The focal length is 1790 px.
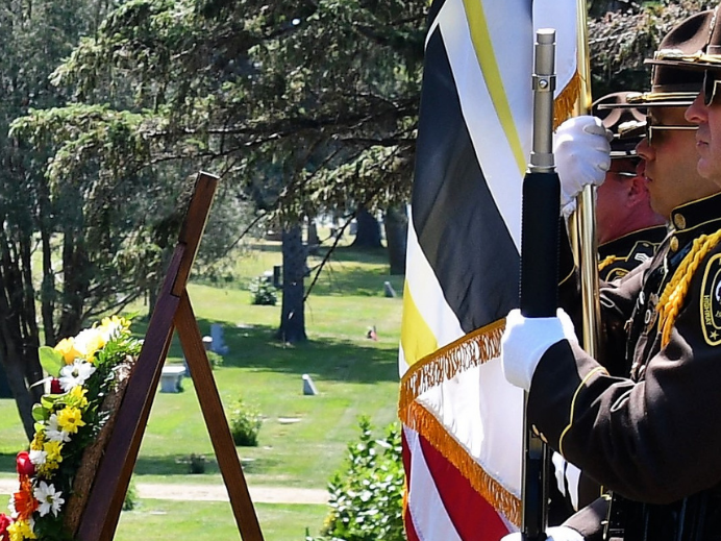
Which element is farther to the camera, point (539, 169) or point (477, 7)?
point (477, 7)

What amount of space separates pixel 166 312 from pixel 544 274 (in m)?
1.71

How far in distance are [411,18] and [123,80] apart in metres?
4.90

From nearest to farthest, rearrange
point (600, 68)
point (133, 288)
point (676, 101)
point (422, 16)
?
point (676, 101), point (600, 68), point (422, 16), point (133, 288)

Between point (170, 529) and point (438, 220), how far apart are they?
19198 millimetres

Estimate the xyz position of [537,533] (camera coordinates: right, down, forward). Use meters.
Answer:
(0.36, 0.53, 3.60)

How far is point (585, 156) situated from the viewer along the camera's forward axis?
4.03m

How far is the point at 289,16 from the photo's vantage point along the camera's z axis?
13.4 meters

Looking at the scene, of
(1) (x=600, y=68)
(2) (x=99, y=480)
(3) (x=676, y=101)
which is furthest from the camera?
(1) (x=600, y=68)

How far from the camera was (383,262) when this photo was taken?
220 ft

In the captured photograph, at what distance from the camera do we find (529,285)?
3452 millimetres

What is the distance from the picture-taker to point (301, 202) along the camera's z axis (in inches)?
568

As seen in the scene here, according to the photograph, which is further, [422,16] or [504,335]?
[422,16]

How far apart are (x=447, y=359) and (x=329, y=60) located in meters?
8.99

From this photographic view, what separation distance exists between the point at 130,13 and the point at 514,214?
10183mm

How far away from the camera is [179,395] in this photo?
41592 millimetres

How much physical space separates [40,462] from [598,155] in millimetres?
1755

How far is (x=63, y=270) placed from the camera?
28880 millimetres

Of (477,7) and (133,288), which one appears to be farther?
(133,288)

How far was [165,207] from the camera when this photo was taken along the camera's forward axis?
2817 cm

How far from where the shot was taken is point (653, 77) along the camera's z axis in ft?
13.7

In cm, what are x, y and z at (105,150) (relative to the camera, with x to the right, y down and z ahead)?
(-196, -92, 1421)

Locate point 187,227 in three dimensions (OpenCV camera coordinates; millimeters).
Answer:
(-465, -114, 4930)
